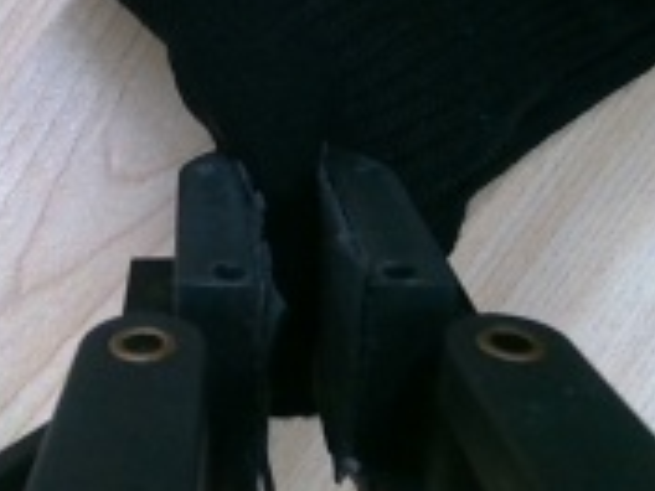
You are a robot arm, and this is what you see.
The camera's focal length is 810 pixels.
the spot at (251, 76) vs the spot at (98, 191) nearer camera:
The spot at (251, 76)
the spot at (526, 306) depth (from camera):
16.7 cm
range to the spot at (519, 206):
16.8 cm
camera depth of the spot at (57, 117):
14.9 cm
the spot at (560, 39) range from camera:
15.7 cm
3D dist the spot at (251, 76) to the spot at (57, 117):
6.7 cm
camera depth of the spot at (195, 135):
15.5 cm
